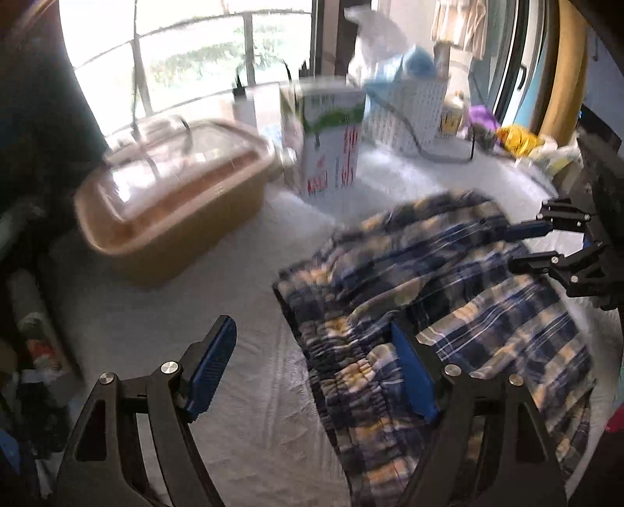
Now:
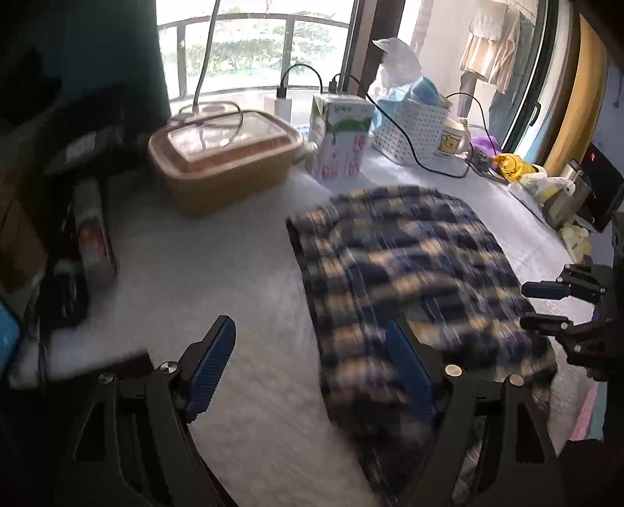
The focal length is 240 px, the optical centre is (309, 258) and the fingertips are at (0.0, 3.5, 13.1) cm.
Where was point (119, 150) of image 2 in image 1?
[43, 221]
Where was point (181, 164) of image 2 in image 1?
[121, 225]
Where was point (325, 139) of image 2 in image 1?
[306, 145]
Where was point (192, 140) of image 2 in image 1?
[131, 185]
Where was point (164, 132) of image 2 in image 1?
[94, 183]
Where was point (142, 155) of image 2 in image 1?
[71, 220]
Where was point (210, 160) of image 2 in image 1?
[156, 209]
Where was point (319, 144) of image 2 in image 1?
[298, 152]
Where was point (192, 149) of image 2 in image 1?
[132, 197]
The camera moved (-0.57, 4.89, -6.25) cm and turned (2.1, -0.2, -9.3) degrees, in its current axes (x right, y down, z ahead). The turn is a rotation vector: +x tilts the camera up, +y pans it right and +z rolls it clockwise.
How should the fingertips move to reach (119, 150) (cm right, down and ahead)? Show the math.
Match in image 1: (43, 221)
Lens distortion: too large to triangulate
Estimated depth ≈ 15.5 cm
Right of the camera ≈ -17.8 cm
Down from the camera ≈ -10.1 cm
From the fingertips = (right, down, depth) - fingertips = (-17.8, -10.1, 15.5) - (0.0, 3.5, 13.1) = (-17.8, -13.6, 2.4) cm
Would the fingertips close on that exact spot? no
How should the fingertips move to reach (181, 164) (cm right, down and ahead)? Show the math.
Match in image 1: (121, 225)
Lens distortion: too large to triangulate
Estimated depth ≈ 18.2 cm
Right of the camera ≈ -11.5 cm
Down from the camera ≈ -8.5 cm
From the fingertips = (right, down, depth) - fingertips = (-11.5, -8.5, 18.2) - (0.0, 3.5, 13.1) = (-11.5, -12.0, 5.1) cm
Would the fingertips close on that exact spot? no
